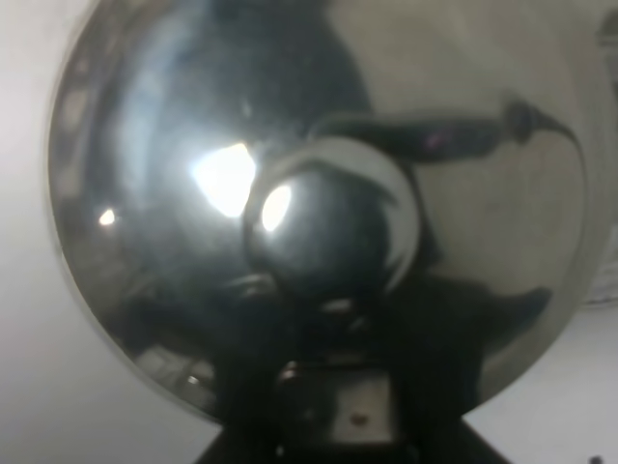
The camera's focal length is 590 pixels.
Q: distance the surface at (566, 444) and the surface at (59, 332)
I need it in meters. Tell me briefly.
A: Somewhere around 0.212 m.
Q: What's the range from the camera to the surface at (11, 264) in meters? Tell me briefly.
A: About 0.229 m.
Q: Find out if the surface at (59, 332) is farther than 0.11 m from the camera
Yes or no?
A: Yes.
